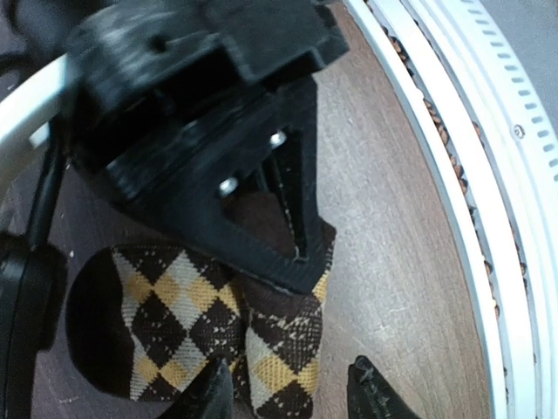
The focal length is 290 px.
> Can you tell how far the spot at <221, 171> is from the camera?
Roughly 69 millimetres.
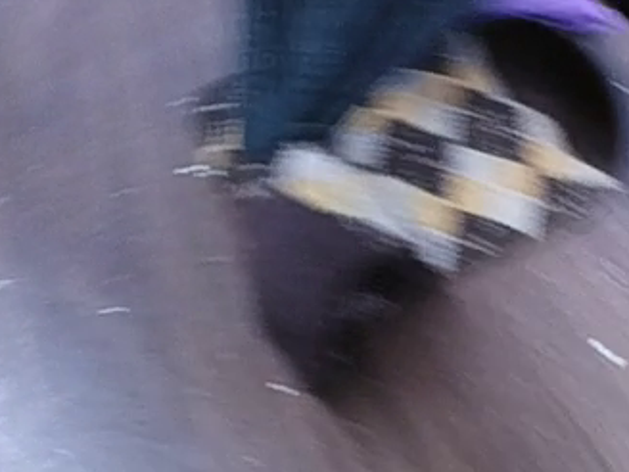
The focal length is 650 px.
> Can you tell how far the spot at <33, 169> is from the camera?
Roughly 185 millimetres.
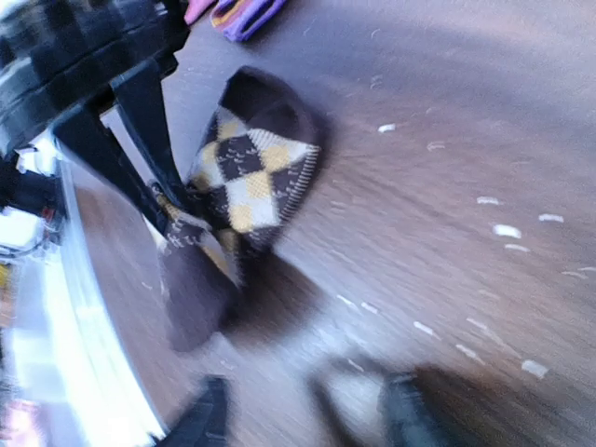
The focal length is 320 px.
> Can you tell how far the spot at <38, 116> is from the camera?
Roughly 83 millimetres.
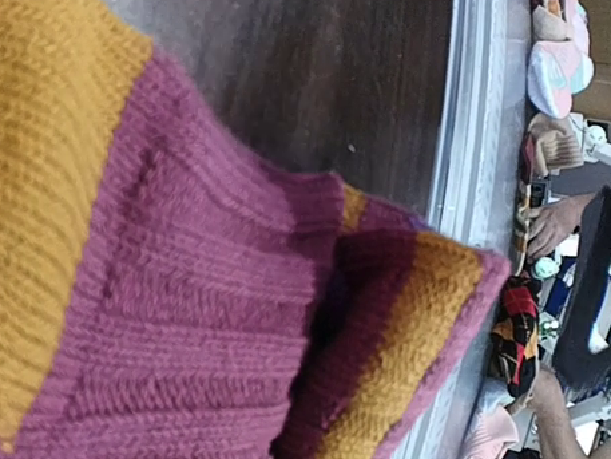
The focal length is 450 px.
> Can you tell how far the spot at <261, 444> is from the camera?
Roughly 64 millimetres.
